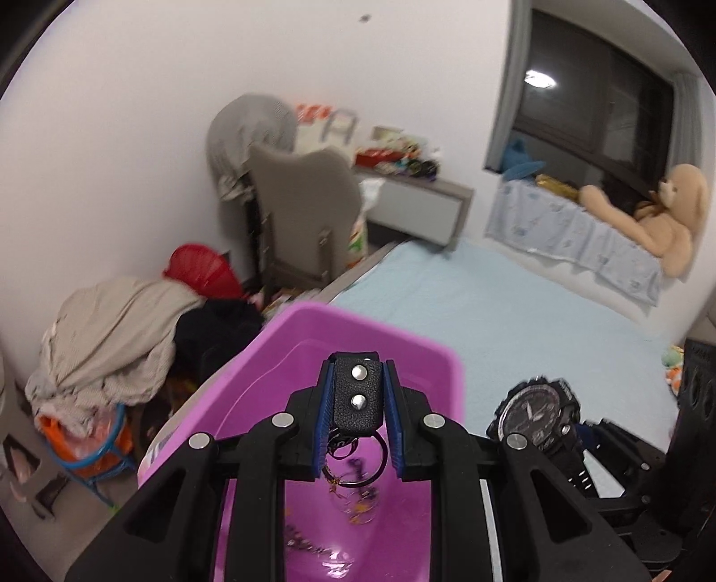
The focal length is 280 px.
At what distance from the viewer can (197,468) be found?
0.169 ft

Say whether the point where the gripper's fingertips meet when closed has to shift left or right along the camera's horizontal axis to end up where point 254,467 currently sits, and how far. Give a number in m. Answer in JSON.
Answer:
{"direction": "left", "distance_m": 0.025}

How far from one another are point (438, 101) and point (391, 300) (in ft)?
3.533

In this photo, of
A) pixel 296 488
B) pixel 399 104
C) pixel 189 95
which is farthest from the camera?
pixel 399 104

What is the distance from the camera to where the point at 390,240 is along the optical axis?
1.136 m

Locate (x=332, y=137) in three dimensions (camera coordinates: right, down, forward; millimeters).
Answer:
(-94, -594, 876)

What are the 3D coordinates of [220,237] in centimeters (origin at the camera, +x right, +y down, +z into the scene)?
(-68.1, -31.0, 121.6)

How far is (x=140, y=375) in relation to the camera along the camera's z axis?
60.0 cm

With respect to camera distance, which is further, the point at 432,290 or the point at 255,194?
the point at 255,194

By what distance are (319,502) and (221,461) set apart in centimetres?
34.8

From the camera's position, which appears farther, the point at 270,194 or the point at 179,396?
the point at 270,194

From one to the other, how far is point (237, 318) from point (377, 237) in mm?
656

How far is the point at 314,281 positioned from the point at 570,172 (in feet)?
6.235

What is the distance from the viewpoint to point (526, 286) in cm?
99.7

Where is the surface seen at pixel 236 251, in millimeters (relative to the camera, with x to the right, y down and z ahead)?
(-646, -260, 1352)

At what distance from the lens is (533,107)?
4.163ft

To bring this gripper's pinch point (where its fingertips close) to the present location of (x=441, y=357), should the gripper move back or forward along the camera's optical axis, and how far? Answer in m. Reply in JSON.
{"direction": "forward", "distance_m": 0.225}

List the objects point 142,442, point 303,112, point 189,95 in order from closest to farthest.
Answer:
point 142,442
point 189,95
point 303,112

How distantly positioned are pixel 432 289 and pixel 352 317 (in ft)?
1.717

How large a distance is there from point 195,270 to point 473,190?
1.264 m

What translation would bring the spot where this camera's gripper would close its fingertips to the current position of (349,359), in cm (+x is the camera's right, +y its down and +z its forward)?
(-0.3, -1.1, -2.1)

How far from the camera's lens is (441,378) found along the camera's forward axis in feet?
1.159

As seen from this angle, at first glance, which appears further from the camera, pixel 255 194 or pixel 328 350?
pixel 255 194

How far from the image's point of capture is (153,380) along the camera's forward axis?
0.604 meters

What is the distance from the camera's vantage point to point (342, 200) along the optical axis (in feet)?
2.498

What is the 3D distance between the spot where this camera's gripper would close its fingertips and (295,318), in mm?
260

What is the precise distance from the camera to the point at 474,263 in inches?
42.37
